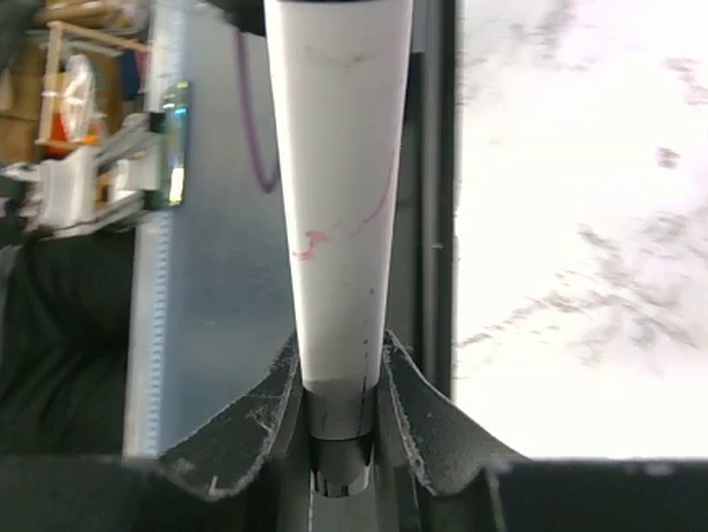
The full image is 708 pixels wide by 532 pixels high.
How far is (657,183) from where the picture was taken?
30.7cm

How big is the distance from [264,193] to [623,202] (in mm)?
381

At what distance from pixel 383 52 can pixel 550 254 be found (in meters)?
0.315

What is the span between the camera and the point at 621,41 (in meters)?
0.327

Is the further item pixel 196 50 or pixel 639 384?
pixel 196 50

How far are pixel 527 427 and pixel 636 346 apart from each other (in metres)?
0.081

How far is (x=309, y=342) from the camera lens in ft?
0.310

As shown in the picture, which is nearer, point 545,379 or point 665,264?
point 665,264

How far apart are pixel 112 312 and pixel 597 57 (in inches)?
32.27

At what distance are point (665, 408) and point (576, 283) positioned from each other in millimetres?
76

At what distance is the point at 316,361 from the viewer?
9.8cm

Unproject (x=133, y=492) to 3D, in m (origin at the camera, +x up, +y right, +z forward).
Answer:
(-0.012, -0.012, 0.034)

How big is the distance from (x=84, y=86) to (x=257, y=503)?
129.99 inches

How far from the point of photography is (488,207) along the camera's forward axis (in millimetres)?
393

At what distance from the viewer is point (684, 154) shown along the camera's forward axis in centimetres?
29.7

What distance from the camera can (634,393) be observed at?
1.013 ft

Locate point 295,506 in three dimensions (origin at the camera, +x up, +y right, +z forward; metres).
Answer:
(-0.033, -0.008, 0.088)

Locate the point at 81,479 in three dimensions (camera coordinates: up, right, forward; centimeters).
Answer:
(-1.2, -1.5, 3.4)

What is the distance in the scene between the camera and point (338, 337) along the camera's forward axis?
91 millimetres

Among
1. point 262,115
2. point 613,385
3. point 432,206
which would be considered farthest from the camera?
point 262,115

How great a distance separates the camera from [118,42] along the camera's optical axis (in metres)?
3.289

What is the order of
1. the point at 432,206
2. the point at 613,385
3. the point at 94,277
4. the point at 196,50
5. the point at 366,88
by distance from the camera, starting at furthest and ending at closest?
the point at 94,277, the point at 196,50, the point at 432,206, the point at 613,385, the point at 366,88
